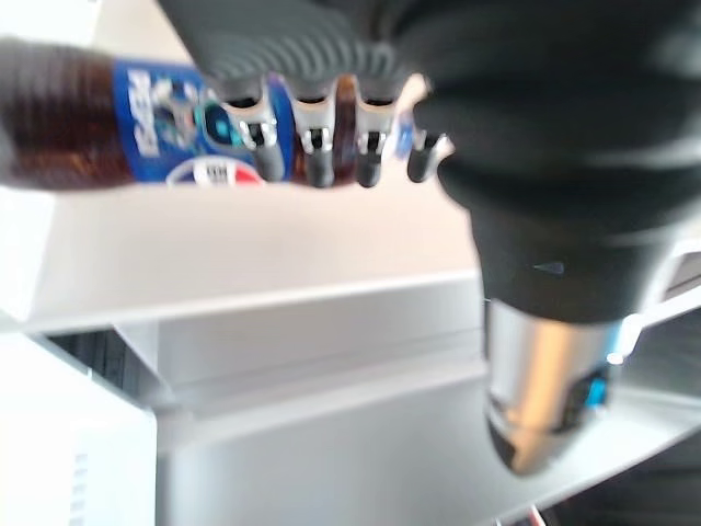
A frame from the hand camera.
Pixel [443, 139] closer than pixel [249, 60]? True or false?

false

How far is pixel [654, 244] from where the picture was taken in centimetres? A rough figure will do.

Approximately 7 cm.

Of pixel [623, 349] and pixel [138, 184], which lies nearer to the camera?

Going with pixel [623, 349].

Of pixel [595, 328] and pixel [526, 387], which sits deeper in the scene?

I'd go with pixel [526, 387].

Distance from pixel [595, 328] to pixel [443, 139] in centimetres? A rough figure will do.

Straight line: 11 cm.

